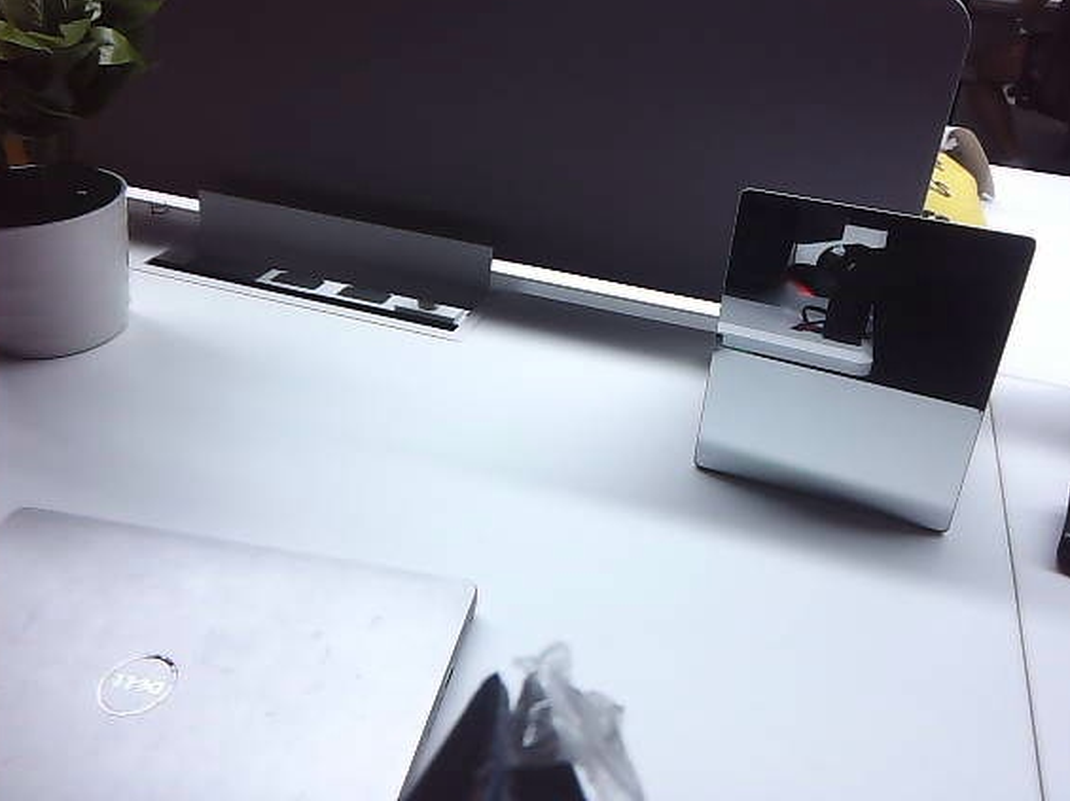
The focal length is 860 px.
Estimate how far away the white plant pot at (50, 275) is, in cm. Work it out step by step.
Real span ~ 17.0 cm
Edges: (53, 171), (53, 356)
Apparent span = 356 - 171 = 185 px
Depth = focal length * real span / apparent span = 860 * 17.0 / 185 = 79.0 cm
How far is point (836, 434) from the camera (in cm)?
65.1
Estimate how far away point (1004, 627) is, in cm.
58.0
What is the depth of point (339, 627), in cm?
52.4
